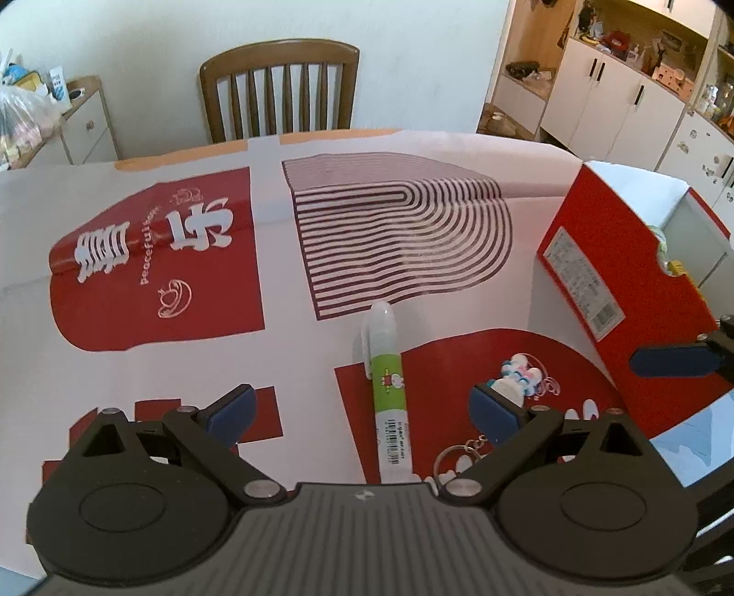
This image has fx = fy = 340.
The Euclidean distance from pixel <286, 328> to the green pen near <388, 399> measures 3.4 in.
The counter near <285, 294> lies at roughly 9.8 in from the camera.
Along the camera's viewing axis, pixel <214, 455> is 2.8 in out.
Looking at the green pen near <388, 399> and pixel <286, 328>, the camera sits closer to the green pen near <388, 399>.
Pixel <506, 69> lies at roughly 88.3 in from the camera.
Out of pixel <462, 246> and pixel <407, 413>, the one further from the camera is pixel <462, 246>.
